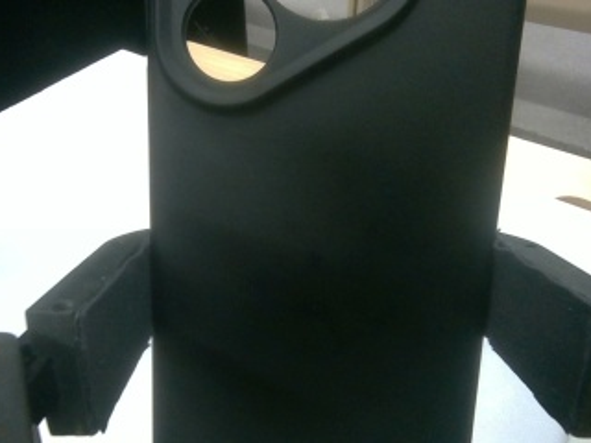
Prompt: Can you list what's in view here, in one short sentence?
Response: A black phone case between two dark gripper fingers, with a white surface and some pale wood behind it.

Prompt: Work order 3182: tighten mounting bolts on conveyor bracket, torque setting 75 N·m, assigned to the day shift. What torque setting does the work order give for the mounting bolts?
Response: The mounting bolts should be set to 75 N·m.

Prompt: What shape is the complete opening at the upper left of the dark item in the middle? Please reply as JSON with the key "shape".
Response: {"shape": "round"}

Prompt: Straight-line distance, the point at [499, 322] to the case @ [324, 185]? (Unit: centimetres)
Response: 4.8cm

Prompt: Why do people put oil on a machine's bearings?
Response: Oil reduces friction and wear between the moving parts.

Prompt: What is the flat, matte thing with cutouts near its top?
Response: A phone case

Prompt: distance from camera to the case @ [324, 185]? (Unit: centimetres)
Response: 7.8cm

Prompt: What's the camera depth reading for the point at [362, 34]? (Unit: centimetres)
Response: 7.3cm

